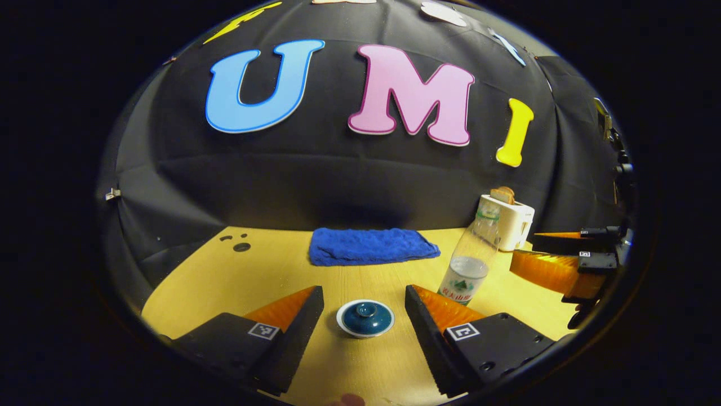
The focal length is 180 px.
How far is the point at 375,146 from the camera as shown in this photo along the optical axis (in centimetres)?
42.6

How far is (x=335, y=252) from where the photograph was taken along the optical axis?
1.367ft

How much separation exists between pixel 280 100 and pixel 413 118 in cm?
32.4

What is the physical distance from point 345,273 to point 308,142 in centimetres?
35.2

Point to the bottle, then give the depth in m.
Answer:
[470, 265], 0.186 m

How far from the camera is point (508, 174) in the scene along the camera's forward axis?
0.514m

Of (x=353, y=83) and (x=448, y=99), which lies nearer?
(x=353, y=83)

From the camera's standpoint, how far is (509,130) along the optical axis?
0.423 m

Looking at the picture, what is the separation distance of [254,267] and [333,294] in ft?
0.659

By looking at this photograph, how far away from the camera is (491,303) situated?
252 mm

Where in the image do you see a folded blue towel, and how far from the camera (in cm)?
[372,246], 46.8 cm

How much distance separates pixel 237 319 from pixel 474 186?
66.4 centimetres

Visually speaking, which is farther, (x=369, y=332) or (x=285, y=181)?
(x=285, y=181)

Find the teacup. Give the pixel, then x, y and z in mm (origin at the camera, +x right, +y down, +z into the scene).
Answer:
(365, 318), at (2, 173, 205)

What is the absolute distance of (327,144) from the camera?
0.404m

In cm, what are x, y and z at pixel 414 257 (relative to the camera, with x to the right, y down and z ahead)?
(12.7, 14.8, 43.9)

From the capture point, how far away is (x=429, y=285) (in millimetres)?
342

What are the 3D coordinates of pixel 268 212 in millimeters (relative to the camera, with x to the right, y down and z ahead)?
(-287, 18, 496)

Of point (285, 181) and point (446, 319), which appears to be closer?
point (446, 319)

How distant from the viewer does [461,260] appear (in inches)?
7.76
